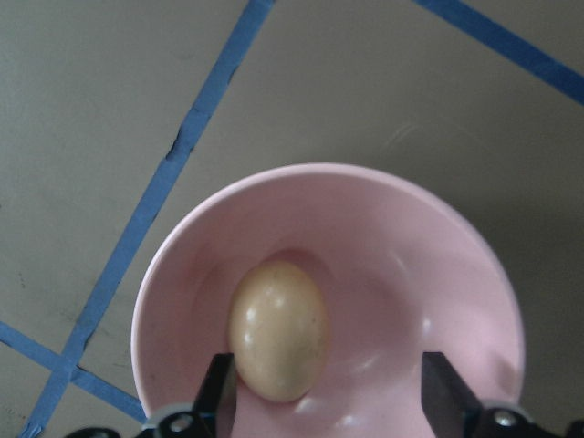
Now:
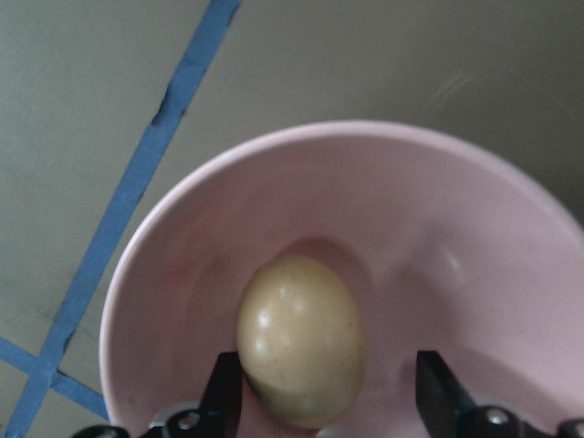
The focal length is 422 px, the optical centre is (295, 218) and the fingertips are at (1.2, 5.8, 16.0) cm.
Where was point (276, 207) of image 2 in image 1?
[265, 225]
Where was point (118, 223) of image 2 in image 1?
[135, 239]
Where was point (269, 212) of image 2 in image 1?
[259, 228]
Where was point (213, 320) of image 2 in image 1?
[213, 315]
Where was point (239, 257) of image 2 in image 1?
[233, 264]
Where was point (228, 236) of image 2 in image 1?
[226, 248]
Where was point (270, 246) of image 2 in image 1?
[258, 255]
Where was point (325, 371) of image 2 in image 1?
[296, 357]
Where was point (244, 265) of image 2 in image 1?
[236, 270]
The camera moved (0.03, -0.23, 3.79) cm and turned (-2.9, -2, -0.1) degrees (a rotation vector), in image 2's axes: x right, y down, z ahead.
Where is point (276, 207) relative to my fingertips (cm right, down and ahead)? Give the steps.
Same point in image 1: (265, 225)
Lens distortion: small
Corrected for the turn = (265, 225) rotated by (2.9, 2, 0.1) degrees = (280, 204)
Parallax in x = 280 - 276 = 4 px, too small to triangulate
Estimated depth: about 14.1 cm
Right of the camera = (x - centre x) * depth / focal length = (276 - 295) * 14.1 / 422 = -0.6 cm
Down from the camera = (y - centre y) * depth / focal length = (207 - 218) * 14.1 / 422 = -0.4 cm
Offset = (right, down, depth) - fingertips = (-0.6, -0.4, 14.1) - (1.2, 5.8, 16.0) = (-1.8, -6.2, -1.9) cm
Between the fingers? no
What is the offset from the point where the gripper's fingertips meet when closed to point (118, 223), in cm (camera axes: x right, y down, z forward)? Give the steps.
Same point in image 1: (135, 239)
Lens distortion: small
Corrected for the turn = (135, 239) rotated by (2.9, 2, 0.1) degrees = (152, 217)
Parallax in x = 152 - 118 = 34 px
Pixels from centre = 152 - 295 = -143 px
Depth = (focal length * move right - pixels from centre * move ahead) / parallax = (422 * 0.03 - (-143) * 3.79) / 34 = (12.66 - (-541.97)) / 34 = 554.63 / 34 = 16.3 cm
Right of the camera = (x - centre x) * depth / focal length = (118 - 295) * 16.3 / 422 = -6.8 cm
Down from the camera = (y - centre y) * depth / focal length = (223 - 218) * 16.3 / 422 = 0.2 cm
Offset = (right, down, depth) - fingertips = (-6.8, 0.2, 16.3) - (1.2, 5.8, 16.0) = (-8.0, -5.6, 0.3) cm
Between the fingers? no
